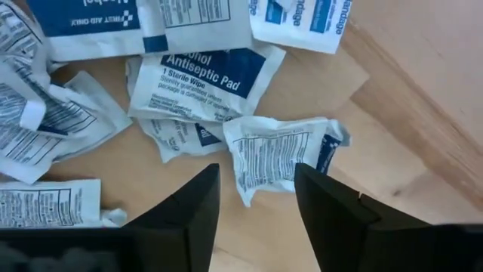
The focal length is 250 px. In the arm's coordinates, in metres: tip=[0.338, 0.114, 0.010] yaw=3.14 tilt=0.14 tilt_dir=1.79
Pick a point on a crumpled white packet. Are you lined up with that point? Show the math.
Crumpled white packet: pixel (281, 153)
Going straight down, the gripper lands at: (262, 161)
Offset right in the image ≈ 0.010 m
Offset up in the image ≈ 0.003 m
Image right, in the arm's axes = (cos(yaw), sin(yaw)) = (cos(3.14), sin(3.14)) = (-1.000, 0.002)
Image up, in the arm's axes = (-sin(yaw), cos(yaw)) = (-0.002, -1.000)
Move = offset right × image right + offset up × image up = 0.010 × (-1.000, 0.002) + 0.003 × (-0.002, -1.000) = (-0.010, -0.003) m
New position = tip + move = (0.338, 0.114) + (-0.010, -0.003) = (0.328, 0.111) m
Length of the move = √((-0.010)² + (-0.003)²) = 0.010 m
Lined up (within 0.02 m)? 0.010 < 0.02, so yes
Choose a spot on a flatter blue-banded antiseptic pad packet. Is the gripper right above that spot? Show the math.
Flatter blue-banded antiseptic pad packet: pixel (204, 83)
Going straight down, the gripper lands at: (262, 161)
Offset right in the image ≈ -0.025 m
Offset up in the image ≈ 0.038 m
Image right, in the arm's axes = (cos(yaw), sin(yaw)) = (cos(3.14), sin(3.14)) = (-1.000, 0.002)
Image up, in the arm's axes = (-sin(yaw), cos(yaw)) = (-0.002, -1.000)
Move = offset right × image right + offset up × image up = -0.025 × (-1.000, 0.002) + 0.038 × (-0.002, -1.000) = (0.025, -0.038) m
New position = tip + move = (0.338, 0.114) + (0.025, -0.038) = (0.363, 0.076) m
Length of the move = √(0.025² + (-0.038)²) = 0.045 m
Lined up (within 0.02 m)? 0.045 ≥ 0.02, so no
